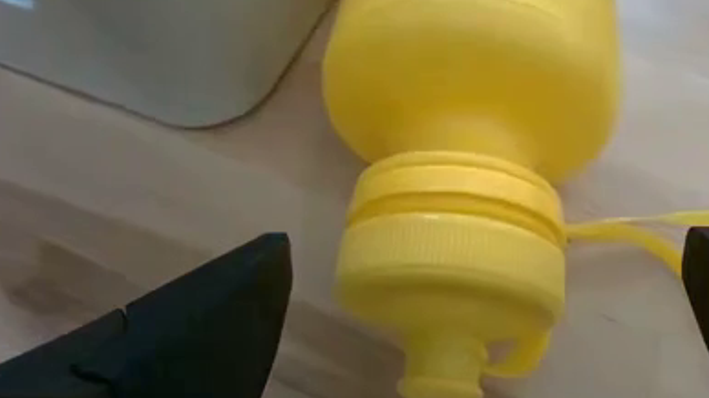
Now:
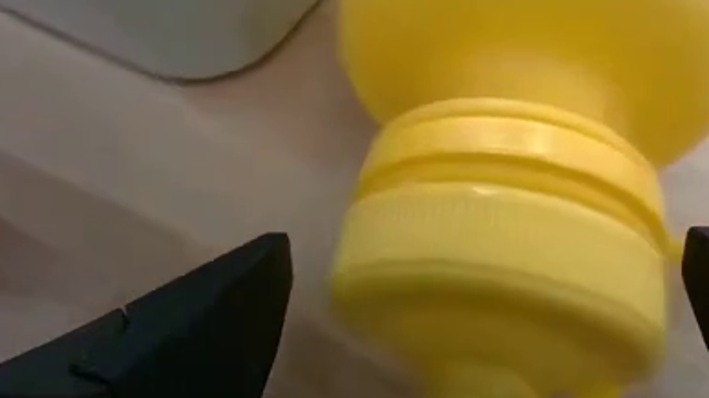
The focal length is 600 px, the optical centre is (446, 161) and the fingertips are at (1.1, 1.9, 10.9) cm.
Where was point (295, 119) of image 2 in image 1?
[291, 152]
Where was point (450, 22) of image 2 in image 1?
[407, 95]
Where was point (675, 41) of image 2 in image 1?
[565, 98]
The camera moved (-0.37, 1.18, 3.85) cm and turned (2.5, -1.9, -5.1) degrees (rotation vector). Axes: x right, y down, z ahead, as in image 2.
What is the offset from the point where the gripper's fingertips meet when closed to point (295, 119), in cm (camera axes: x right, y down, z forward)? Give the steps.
Match in image 1: (291, 152)
Lens distortion: small
Corrected for the turn = (291, 152) rotated by (-2.5, 1.9, 5.1) degrees = (312, 165)
Shift in y = 165 − 119 = 46 px
Pixels from centre = 165 − 161 = 4 px
Depth = (focal length × move down − pixels from centre × move ahead) ÷ shift = (600 × 1.18 − 4 × 3.85) ÷ 46 = (708 − 15.4) ÷ 46 = 692.6 ÷ 46 = 15.1 cm
Right of the camera = (x − centre x) × depth ÷ focal length = (295 − 446) × 15.1 ÷ 600 = -3.8 cm
Down from the camera = (y − centre y) × depth ÷ focal length = (119 − 161) × 15.1 ÷ 600 = -1.1 cm
From the fingertips = (right, down, depth) − fingertips = (-3.8, -1.1, 15.1) − (1.1, 1.9, 10.9) = (-4.9, -3.0, 4.2) cm
If I closed now, would that point be between the fingertips? no
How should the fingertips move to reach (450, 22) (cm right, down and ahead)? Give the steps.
Match in image 1: (407, 95)
Lens distortion: small
Corrected for the turn = (407, 95) rotated by (-2.5, 1.9, 5.1) degrees = (432, 119)
Shift in y = 119 − 22 = 97 px
Pixels from centre = 119 − 161 = -42 px
Depth = (focal length × move down − pixels from centre × move ahead) ÷ shift = (600 × 1.18 − (-42) × 3.85) ÷ 97 = (708 − (-161.7)) ÷ 97 = 869.7 ÷ 97 = 9.0 cm
Right of the camera = (x − centre x) × depth ÷ focal length = (450 − 446) × 9.0 ÷ 600 = 0.1 cm
Down from the camera = (y − centre y) × depth ÷ focal length = (22 − 161) × 9.0 ÷ 600 = -2.1 cm
From the fingertips = (right, down, depth) − fingertips = (0.1, -2.1, 9.0) − (1.1, 1.9, 10.9) = (-1.0, -4.0, -1.9) cm
If I closed now, would that point be between the fingertips? no
